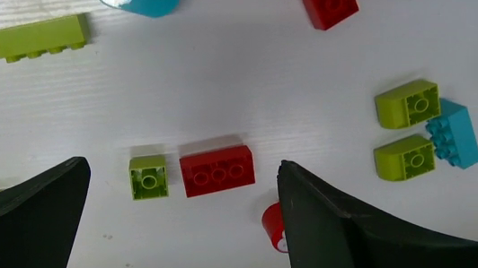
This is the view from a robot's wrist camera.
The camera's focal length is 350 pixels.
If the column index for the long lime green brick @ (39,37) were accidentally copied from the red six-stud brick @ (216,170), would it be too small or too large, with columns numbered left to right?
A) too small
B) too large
B) too large
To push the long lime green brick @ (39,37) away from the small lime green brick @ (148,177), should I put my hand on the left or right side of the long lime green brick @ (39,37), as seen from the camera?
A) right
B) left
A) right
